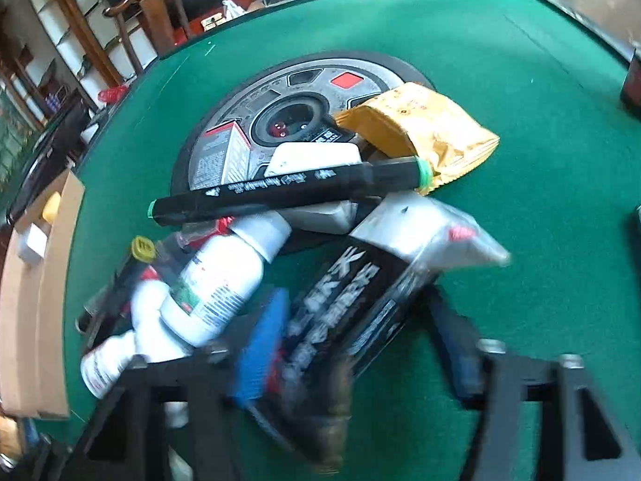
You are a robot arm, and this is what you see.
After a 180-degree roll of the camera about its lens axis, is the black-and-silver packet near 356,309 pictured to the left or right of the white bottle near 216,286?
Left.
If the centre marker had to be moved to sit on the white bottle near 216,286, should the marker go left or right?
Left.
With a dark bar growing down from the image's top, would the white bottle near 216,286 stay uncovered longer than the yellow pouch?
Yes.
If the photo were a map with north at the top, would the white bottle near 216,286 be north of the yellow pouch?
No.
